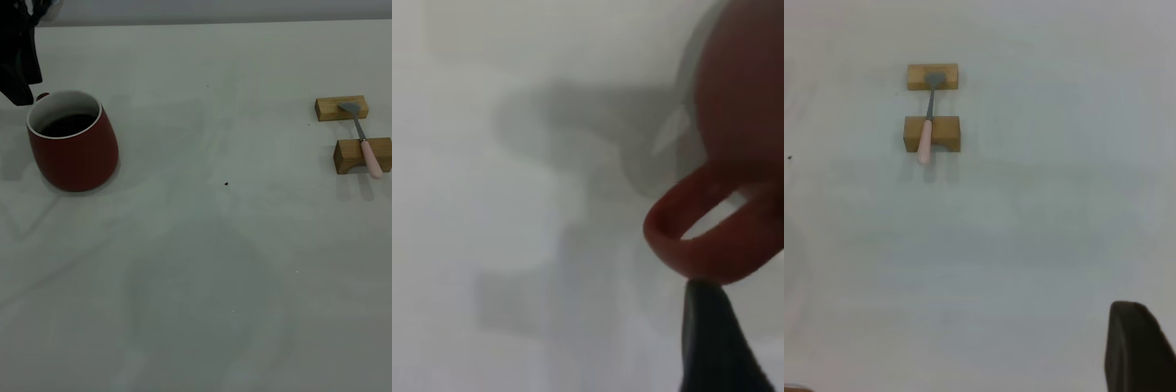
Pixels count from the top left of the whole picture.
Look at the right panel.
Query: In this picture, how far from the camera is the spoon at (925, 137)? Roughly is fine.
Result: 0.53 m, roughly.
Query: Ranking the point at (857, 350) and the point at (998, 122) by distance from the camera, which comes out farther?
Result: The point at (998, 122) is the farther one.
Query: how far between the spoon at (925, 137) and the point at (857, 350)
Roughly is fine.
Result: Around 0.22 m, point to point.
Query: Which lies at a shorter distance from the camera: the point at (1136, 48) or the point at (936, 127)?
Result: Going with the point at (936, 127).
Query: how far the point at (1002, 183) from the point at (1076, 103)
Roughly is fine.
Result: Roughly 0.14 m.
